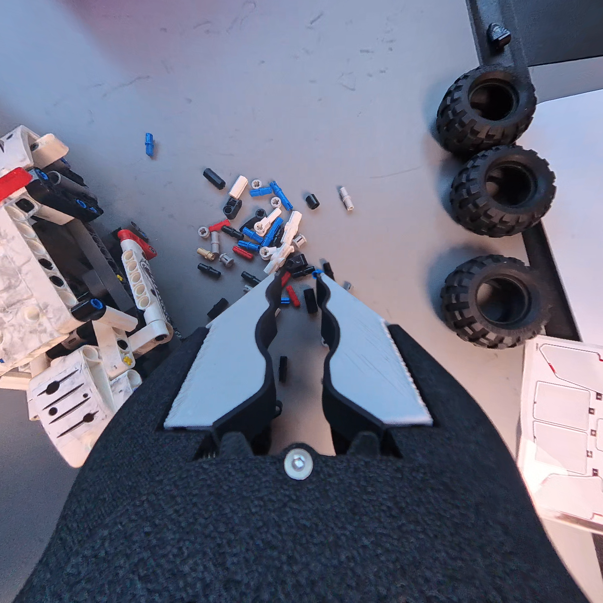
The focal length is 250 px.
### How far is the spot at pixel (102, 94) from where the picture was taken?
around 205 mm

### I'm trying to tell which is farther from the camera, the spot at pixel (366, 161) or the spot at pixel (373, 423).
the spot at pixel (366, 161)

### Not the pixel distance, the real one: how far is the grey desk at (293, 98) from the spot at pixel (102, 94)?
around 156 mm

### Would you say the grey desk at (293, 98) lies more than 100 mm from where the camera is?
yes

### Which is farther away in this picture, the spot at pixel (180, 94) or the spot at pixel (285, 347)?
the spot at pixel (180, 94)

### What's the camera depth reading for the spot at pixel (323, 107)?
around 193 mm

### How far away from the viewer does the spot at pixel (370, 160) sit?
around 185 mm

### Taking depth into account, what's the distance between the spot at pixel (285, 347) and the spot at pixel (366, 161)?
around 147 mm

